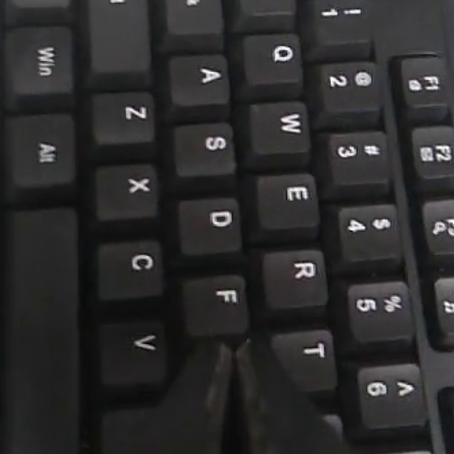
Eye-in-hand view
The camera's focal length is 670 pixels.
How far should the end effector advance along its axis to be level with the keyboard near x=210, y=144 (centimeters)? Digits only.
6

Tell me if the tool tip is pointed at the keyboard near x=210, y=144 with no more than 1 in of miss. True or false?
false

